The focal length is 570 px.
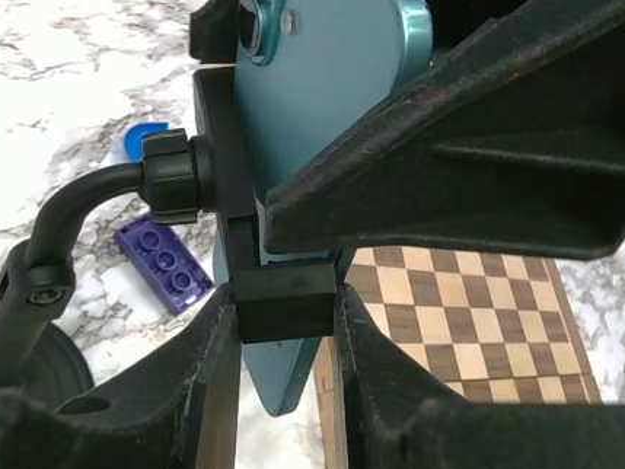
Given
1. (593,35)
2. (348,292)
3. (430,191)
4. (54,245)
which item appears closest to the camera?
(593,35)

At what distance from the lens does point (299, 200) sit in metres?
0.11

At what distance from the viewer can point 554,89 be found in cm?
10.6

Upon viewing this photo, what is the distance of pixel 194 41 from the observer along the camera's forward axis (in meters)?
0.16

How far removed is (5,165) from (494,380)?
37.9cm

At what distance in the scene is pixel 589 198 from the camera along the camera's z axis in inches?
5.00

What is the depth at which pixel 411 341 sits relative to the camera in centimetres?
42.0

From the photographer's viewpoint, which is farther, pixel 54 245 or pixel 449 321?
pixel 449 321

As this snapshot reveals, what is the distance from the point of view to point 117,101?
1.306ft

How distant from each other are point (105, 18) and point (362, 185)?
0.39 metres

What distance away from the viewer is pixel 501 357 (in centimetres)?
46.5

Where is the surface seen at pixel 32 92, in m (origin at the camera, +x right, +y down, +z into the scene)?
(-0.181, -0.092, 0.366)

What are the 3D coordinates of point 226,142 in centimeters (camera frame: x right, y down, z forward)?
(-2.3, -2.4, 15.0)

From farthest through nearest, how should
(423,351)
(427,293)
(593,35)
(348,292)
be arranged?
(427,293) → (423,351) → (348,292) → (593,35)

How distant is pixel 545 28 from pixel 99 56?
1.237 ft

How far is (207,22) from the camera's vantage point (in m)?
0.16

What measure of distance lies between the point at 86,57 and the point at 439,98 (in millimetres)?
365

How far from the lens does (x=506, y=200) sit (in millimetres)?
123

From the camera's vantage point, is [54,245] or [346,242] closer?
[346,242]

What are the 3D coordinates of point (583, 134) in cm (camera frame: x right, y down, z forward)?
(5.6, -2.1, 11.6)

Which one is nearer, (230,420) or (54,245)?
(230,420)

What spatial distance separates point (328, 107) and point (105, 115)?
12.05 inches

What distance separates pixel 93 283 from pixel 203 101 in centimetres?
21.5
